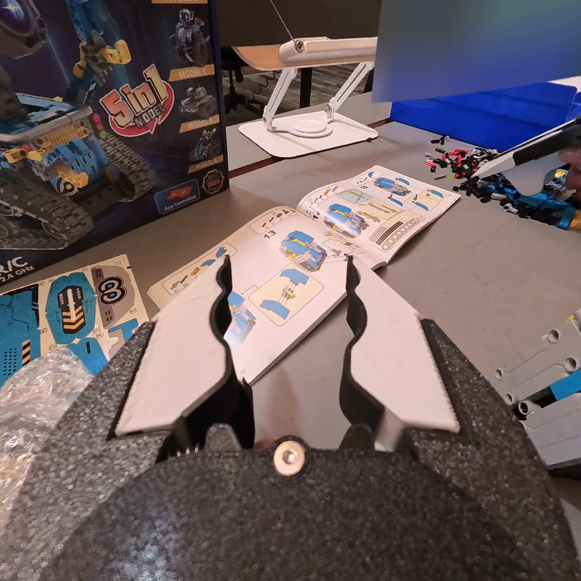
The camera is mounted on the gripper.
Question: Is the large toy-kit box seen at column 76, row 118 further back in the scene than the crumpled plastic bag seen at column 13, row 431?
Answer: yes

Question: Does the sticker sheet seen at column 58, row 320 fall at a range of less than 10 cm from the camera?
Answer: no

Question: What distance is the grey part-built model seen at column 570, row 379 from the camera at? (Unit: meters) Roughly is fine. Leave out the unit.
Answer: 0.13

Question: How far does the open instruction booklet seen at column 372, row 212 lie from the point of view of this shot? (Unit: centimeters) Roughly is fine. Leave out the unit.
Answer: 30

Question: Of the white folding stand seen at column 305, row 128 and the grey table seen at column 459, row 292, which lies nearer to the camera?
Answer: grey table

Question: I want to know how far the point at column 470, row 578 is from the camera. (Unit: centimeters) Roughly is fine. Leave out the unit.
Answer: 4

